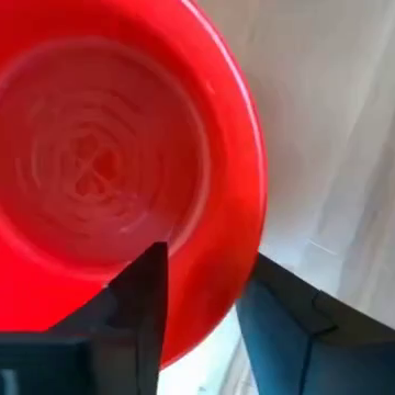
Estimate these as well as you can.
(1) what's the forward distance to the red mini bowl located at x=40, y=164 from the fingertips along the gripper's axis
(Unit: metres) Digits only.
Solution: 0.033
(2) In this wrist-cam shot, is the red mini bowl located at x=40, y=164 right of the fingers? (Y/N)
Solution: N
